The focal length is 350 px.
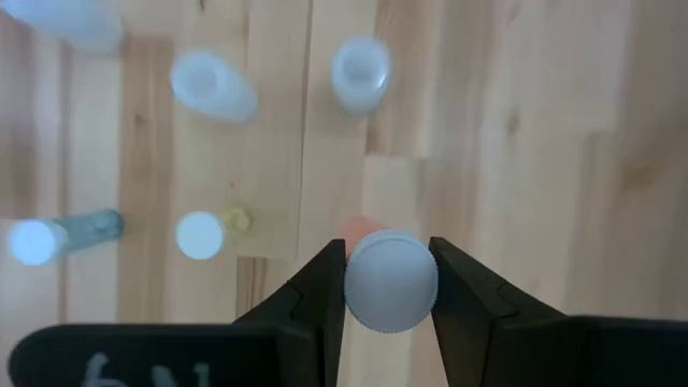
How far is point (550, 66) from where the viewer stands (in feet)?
0.790

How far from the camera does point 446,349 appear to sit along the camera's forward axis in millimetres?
84

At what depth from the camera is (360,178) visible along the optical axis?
249 millimetres

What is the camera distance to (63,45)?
0.246m

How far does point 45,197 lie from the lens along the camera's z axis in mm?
254

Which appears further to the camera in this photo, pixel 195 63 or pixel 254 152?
pixel 254 152

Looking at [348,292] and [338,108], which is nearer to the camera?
[348,292]

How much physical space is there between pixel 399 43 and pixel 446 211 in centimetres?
12.2

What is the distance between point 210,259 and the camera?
0.255 m

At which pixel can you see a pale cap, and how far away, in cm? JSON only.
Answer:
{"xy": [391, 282], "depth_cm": 9.3}

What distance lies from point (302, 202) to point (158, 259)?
0.115 metres

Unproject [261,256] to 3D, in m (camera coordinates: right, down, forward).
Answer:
(-0.062, 0.042, 0.255)

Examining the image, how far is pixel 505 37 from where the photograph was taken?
0.240 meters

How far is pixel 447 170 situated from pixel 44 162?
29.3 cm

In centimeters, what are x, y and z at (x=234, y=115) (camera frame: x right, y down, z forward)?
(-7.1, -5.3, 22.2)

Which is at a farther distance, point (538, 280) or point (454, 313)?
point (538, 280)

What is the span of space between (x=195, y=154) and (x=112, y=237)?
0.271 feet

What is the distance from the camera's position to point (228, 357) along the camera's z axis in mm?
35
